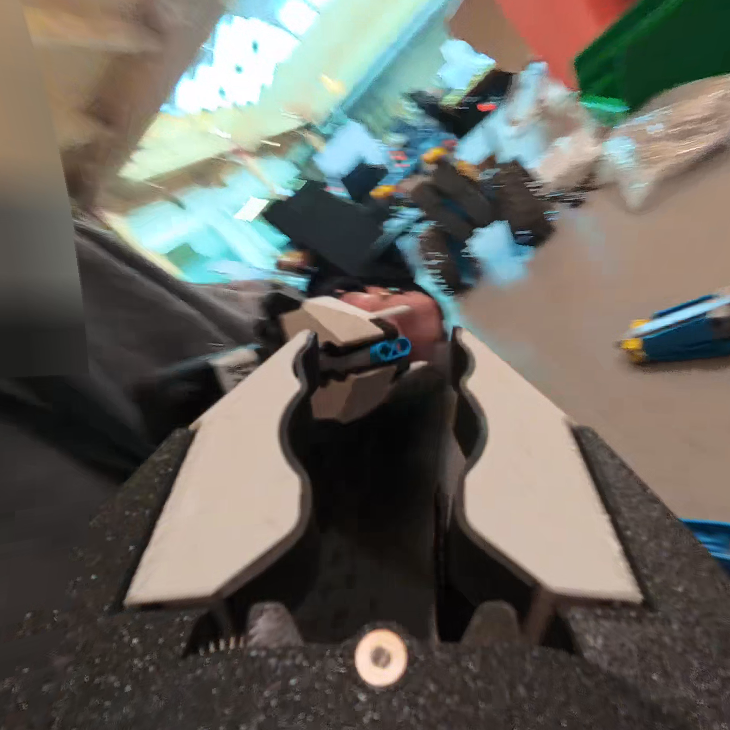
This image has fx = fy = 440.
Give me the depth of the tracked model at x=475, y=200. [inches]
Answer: 19.5 in
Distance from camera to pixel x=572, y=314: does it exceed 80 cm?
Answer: Nope
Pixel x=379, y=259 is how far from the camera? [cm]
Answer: 124.9 cm
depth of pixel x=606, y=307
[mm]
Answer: 312 mm
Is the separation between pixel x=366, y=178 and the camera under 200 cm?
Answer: Nope
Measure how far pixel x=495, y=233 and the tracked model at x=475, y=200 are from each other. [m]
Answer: 0.142 m
